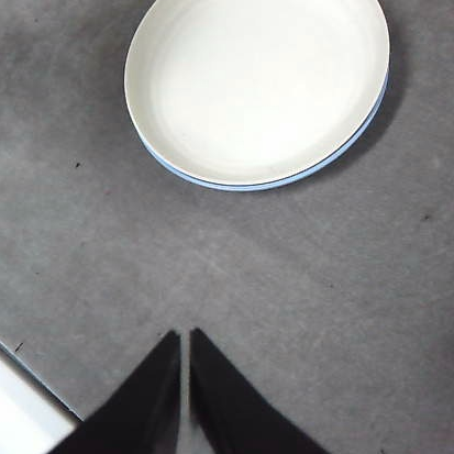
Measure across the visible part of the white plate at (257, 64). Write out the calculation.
Actual size: about 19.8 cm
Opposite edges: (125, 76), (386, 76)
Size in pixels = 386 - 125 = 261 px
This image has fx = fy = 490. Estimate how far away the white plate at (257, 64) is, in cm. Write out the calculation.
Depth = focal length * actual size / size in pixels = 490 * 19.8 / 261 = 37.2 cm
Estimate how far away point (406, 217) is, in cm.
34.0
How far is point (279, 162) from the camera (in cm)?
37.0
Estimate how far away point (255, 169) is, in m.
0.372
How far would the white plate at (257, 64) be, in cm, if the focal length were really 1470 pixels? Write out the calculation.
Depth = focal length * actual size / size in pixels = 1470 * 19.8 / 261 = 111.5 cm
